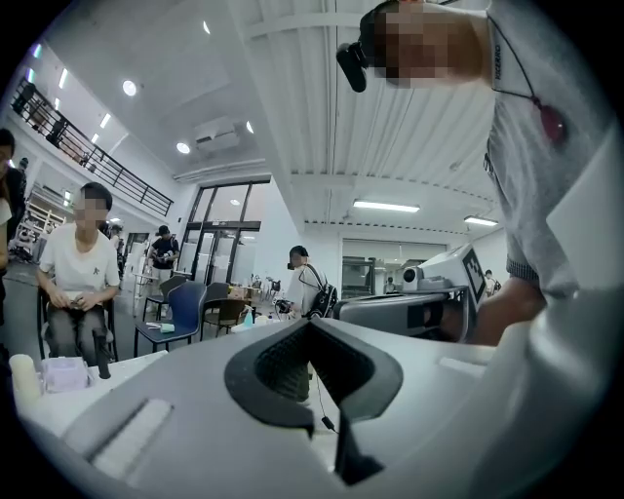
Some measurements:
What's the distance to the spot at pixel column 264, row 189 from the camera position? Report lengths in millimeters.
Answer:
5127 mm
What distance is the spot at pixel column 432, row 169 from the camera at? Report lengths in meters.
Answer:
1.732 m
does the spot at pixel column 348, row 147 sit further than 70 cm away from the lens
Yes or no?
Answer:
yes
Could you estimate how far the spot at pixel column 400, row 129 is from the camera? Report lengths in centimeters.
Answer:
129.4 cm
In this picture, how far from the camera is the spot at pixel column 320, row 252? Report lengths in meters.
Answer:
3.968 m
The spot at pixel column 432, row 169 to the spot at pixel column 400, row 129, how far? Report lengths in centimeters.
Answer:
96.2 cm
